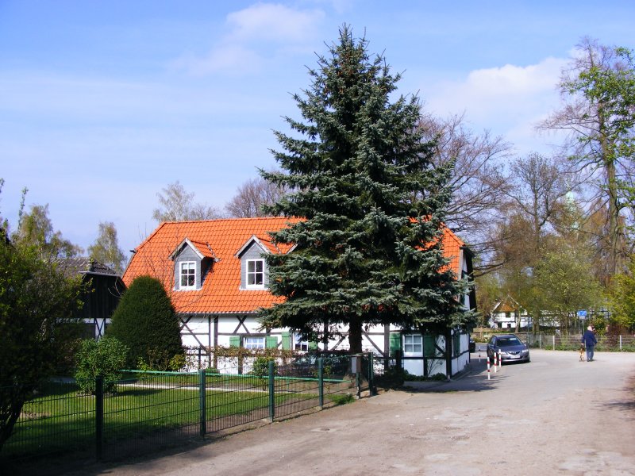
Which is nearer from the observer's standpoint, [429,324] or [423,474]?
[423,474]

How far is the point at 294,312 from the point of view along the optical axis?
19484 millimetres

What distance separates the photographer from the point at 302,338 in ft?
70.5

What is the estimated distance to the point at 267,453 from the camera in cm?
1116

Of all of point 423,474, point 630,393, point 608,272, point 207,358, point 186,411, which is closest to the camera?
point 423,474

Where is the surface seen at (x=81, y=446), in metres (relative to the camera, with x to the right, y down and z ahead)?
(-3.82, 3.37, 10.92)

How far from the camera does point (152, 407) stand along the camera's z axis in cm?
1176

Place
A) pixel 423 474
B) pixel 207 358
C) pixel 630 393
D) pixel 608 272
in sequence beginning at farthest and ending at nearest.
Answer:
pixel 608 272, pixel 207 358, pixel 630 393, pixel 423 474

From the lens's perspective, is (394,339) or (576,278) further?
(576,278)

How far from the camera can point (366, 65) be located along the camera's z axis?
2131 centimetres

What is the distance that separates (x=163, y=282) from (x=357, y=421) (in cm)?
1514

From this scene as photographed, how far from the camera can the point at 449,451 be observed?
11.0m

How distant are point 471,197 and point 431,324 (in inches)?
932

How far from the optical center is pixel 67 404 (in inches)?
395

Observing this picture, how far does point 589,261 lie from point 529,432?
42.0 metres

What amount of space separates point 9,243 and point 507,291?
60.6 metres

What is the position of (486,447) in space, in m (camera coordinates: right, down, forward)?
(2.81, 3.48, 11.20)

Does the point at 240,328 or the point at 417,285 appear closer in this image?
the point at 417,285

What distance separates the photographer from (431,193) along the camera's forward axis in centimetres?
2141

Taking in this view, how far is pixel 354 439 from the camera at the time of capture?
12383 mm

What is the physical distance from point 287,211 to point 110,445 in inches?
422

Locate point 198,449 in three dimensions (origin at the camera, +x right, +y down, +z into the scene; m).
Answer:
(-2.03, 3.61, 11.52)

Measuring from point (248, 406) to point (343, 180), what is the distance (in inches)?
334
